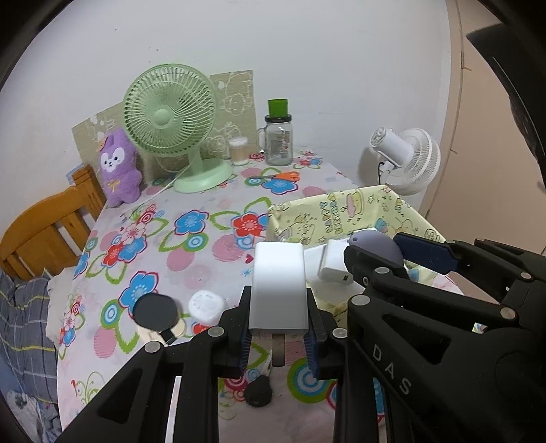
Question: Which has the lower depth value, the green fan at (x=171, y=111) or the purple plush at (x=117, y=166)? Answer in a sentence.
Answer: The green fan sits closer.

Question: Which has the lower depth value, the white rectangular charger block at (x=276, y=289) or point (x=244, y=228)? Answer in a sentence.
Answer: The white rectangular charger block at (x=276, y=289) sits closer.

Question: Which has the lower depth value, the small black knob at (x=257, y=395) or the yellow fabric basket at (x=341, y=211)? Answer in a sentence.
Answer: The small black knob sits closer.

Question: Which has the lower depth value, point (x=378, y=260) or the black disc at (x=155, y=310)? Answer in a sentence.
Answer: Point (x=378, y=260) sits closer.

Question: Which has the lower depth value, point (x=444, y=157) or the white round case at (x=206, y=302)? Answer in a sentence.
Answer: The white round case at (x=206, y=302) sits closer.

